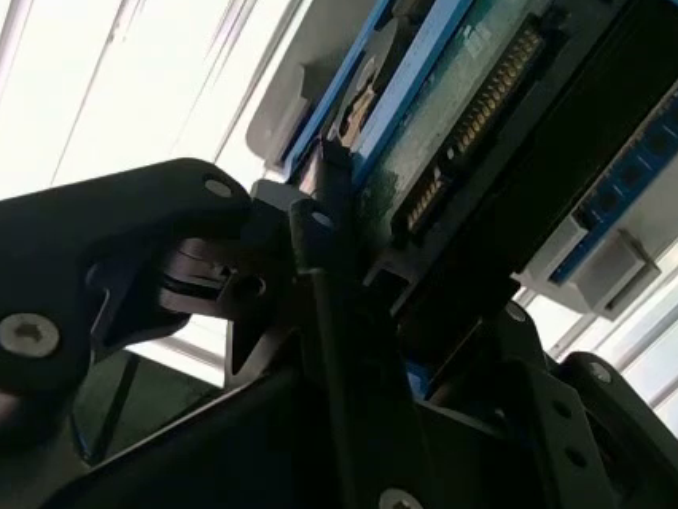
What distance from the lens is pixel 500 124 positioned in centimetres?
10.2

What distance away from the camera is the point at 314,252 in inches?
4.15

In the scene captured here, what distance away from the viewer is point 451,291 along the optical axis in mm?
115

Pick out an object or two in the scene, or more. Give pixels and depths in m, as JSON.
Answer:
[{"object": "disk", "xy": [471, 75], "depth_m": 0.112}]

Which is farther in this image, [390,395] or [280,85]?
[280,85]

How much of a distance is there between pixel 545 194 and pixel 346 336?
1.72 inches

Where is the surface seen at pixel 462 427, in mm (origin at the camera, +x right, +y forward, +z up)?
(18, 92, -25)

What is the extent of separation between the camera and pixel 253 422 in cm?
7.6

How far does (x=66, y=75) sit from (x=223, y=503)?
260 millimetres

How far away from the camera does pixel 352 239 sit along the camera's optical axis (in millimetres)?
121

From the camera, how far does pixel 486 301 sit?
0.116m

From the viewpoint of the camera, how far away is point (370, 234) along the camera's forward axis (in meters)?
0.123

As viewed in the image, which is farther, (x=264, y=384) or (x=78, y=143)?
(x=78, y=143)

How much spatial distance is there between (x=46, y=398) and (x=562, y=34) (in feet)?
0.280

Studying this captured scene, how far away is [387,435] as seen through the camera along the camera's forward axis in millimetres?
74

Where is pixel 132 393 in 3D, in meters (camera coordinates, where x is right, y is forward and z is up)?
(-0.478, 1.468, -0.324)

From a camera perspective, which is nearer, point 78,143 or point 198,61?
point 198,61
